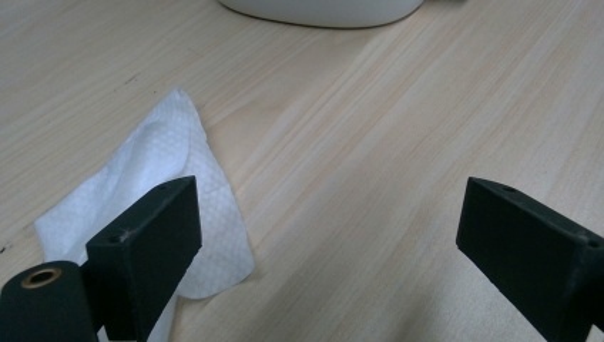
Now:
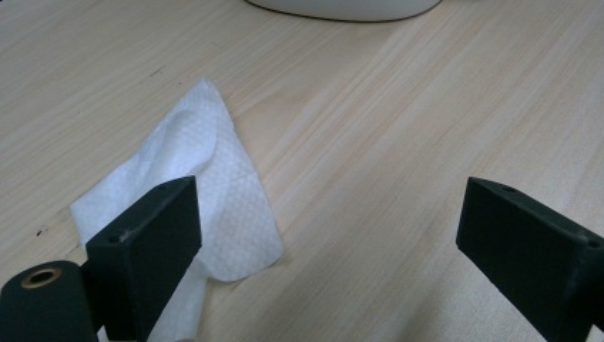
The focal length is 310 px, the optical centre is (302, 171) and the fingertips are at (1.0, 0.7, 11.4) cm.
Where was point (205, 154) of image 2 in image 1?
[177, 166]
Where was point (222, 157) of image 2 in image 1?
[195, 169]
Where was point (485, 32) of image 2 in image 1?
[461, 39]
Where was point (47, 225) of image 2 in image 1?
[12, 242]
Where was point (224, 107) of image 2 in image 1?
[197, 117]
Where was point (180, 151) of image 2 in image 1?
[150, 164]
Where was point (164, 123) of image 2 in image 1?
[134, 135]
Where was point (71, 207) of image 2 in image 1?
[37, 223]
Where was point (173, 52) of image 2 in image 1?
[148, 58]
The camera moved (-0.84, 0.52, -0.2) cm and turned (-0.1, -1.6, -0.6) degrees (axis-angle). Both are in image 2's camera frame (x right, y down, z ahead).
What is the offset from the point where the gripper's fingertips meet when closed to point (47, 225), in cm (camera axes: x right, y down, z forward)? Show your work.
In image 1: (12, 242)
Lens distortion: small
With the camera's turn undone = (12, 242) rotated by (0.1, 1.6, 0.6) degrees = (27, 237)
Shift in x = 27 − 47 = -20 px
Pixels from centre = 27 − 302 = -275 px
Depth = (focal length × move right − pixels from centre × move ahead) / shift = (310 × (-0.84) − (-275) × (-0.2)) / (-20) = (-260.4 − 55) / (-20) = -315.4 / (-20) = 15.8 cm
Right of the camera = (x − centre x) × depth / focal length = (47 − 302) × 15.8 / 310 = -13.0 cm
Down from the camera = (y − centre y) × depth / focal length = (225 − 171) × 15.8 / 310 = 2.8 cm
From the fingertips = (right, down, depth) − fingertips = (-13.0, 2.8, 15.8) − (1.0, 0.7, 11.4) = (-14.0, 2.1, 4.4) cm
Is that point where the fingertips would close? no
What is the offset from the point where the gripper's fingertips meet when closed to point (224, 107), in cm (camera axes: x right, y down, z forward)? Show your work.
In image 1: (197, 117)
Lens distortion: small
With the camera's turn undone = (197, 117) rotated by (0.1, 1.6, 0.6) degrees = (207, 116)
Shift in x = 207 − 224 = -17 px
Pixels from centre = 207 − 302 = -95 px
Depth = (focal length × move right − pixels from centre × move ahead) / shift = (310 × (-0.84) − (-95) × (-0.2)) / (-17) = (-260.4 − 19) / (-17) = -279.4 / (-17) = 16.4 cm
Right of the camera = (x − centre x) × depth / focal length = (224 − 302) × 16.4 / 310 = -4.1 cm
Down from the camera = (y − centre y) × depth / focal length = (107 − 171) × 16.4 / 310 = -3.4 cm
From the fingertips = (right, down, depth) − fingertips = (-4.1, -3.4, 16.4) − (1.0, 0.7, 11.4) = (-5.1, -4.1, 5.0) cm
Is that point where the fingertips would close? no
